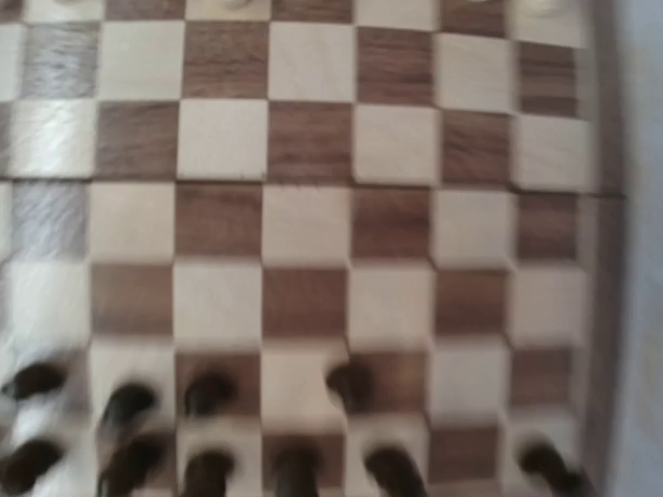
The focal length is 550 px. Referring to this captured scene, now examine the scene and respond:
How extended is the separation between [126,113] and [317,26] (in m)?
0.07

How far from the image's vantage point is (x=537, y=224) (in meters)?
0.20

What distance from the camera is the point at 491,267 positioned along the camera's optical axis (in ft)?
0.65

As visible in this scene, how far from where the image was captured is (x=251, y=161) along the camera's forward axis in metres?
0.19

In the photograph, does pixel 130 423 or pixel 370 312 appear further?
pixel 370 312

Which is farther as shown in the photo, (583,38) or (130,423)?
(583,38)

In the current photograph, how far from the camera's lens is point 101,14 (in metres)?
0.18

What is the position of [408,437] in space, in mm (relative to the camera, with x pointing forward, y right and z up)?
(197, 28, -70)

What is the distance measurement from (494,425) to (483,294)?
0.167 feet

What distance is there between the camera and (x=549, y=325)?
202 mm

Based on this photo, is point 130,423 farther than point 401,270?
No

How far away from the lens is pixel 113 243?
7.23 inches

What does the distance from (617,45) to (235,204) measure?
0.17m

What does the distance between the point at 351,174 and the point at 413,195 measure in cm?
2.3

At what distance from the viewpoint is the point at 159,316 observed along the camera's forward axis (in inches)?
7.33

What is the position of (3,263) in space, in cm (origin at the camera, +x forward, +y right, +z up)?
(17.9, -11.7, -0.6)

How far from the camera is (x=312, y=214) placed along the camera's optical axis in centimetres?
19.1

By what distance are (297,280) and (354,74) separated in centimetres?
7.6

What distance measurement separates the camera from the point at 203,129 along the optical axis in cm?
18.6

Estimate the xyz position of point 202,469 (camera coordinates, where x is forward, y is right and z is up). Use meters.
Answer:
(0.178, -0.044, -0.076)

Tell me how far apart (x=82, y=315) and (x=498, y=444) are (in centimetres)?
16.2
